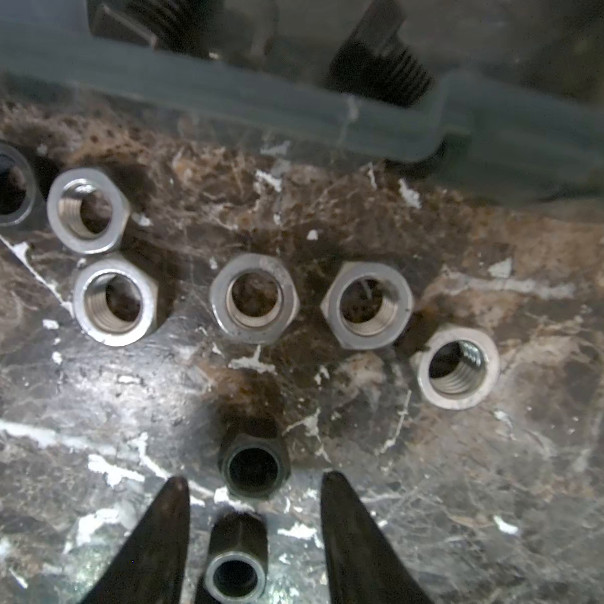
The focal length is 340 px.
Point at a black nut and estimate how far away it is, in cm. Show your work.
Location: (254, 460)
Opposite edges: (219, 458), (288, 458)
Size in pixels = 288 - 219 = 69 px
Real size: about 2.1 cm
Distance = focal length * real size / size in pixels = 340 * 2.1 / 69 = 10.3 cm
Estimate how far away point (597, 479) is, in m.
0.116
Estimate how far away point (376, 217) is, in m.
0.102
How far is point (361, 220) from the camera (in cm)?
10.2
